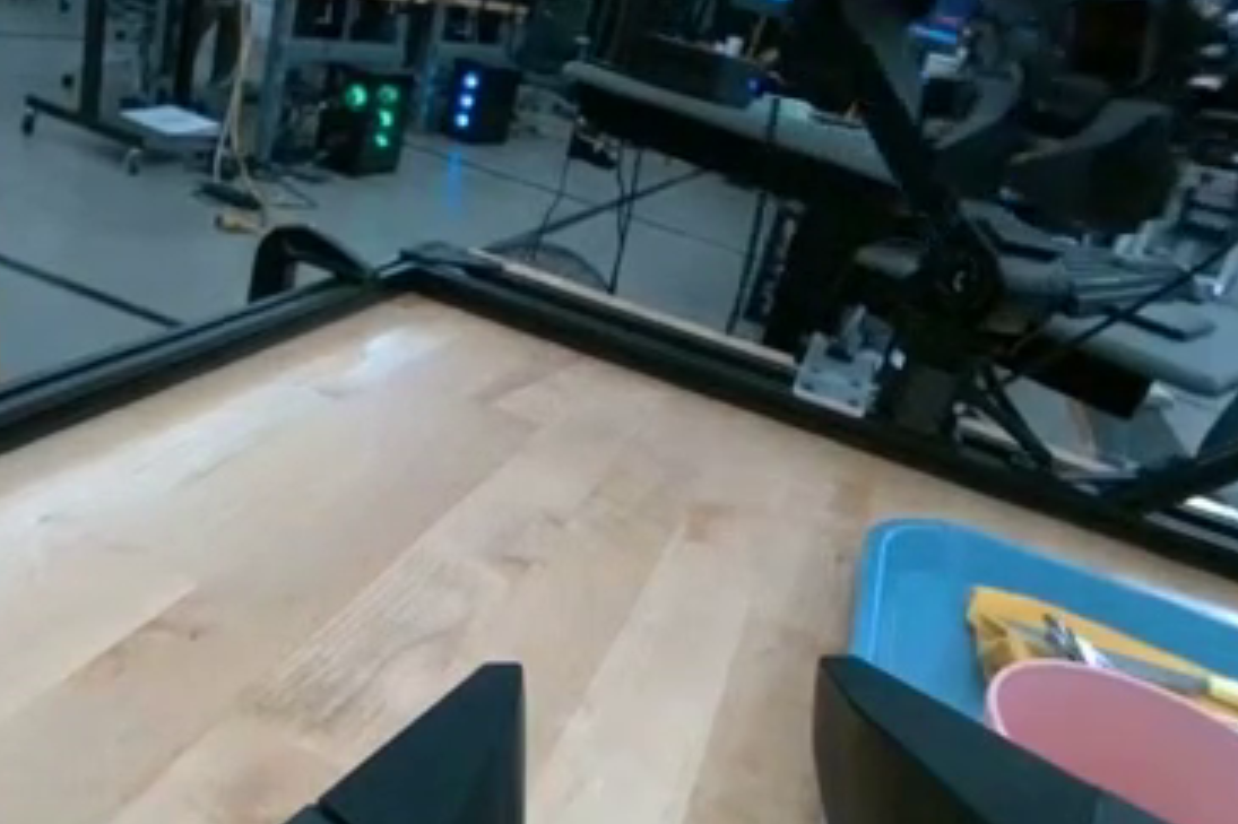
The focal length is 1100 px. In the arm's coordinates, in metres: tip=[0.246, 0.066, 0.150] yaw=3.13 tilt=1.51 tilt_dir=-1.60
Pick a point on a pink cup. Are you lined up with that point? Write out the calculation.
Pink cup: pixel (1117, 730)
Where the gripper would land, going straight down: below the image
Offset right in the image ≈ 0.151 m
Offset up in the image ≈ 0.135 m
Image right, in the arm's axes = (cos(yaw), sin(yaw)) = (cos(3.13), sin(3.13)) = (-1.000, 0.012)
Image up, in the arm's axes = (-sin(yaw), cos(yaw)) = (-0.012, -1.000)
Move = offset right × image right + offset up × image up = 0.151 × (-1.000, 0.012) + 0.135 × (-0.012, -1.000) = (-0.153, -0.133) m
Target = tip + move = (0.246, 0.066) + (-0.153, -0.133) = (0.093, -0.067) m
Length of the move = √((-0.153)² + (-0.133)²) = 0.203 m
Lined up (within 0.02 m)? 0.203 ≥ 0.02, so no
